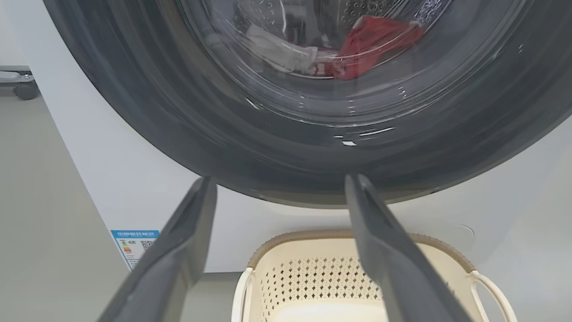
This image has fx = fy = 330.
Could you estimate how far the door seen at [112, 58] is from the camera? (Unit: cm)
23.4 cm

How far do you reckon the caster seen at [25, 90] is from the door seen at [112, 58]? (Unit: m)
0.746 m

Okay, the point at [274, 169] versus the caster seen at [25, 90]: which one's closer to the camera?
the point at [274, 169]

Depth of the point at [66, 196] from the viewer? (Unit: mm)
595 mm

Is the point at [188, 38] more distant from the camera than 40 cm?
no

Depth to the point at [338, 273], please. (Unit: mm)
460 mm

